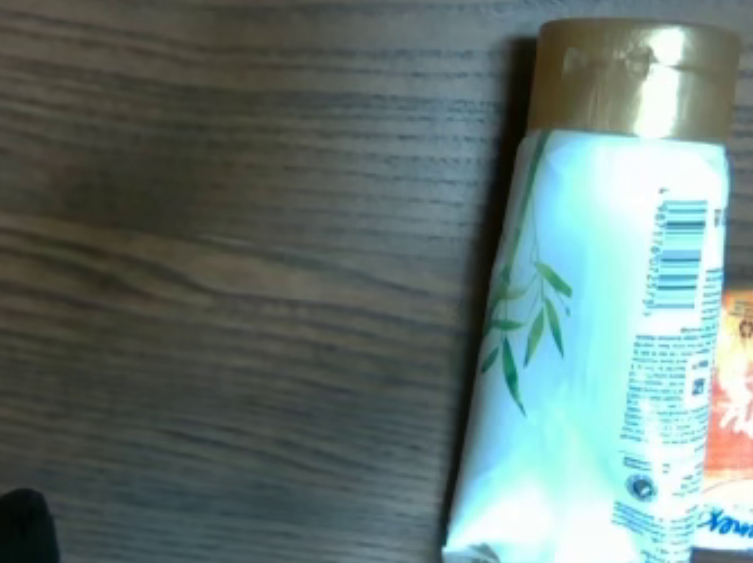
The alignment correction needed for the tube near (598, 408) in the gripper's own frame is 4.1 centimeters right and 3.6 centimeters down.
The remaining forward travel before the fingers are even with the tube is 7.6 centimeters.
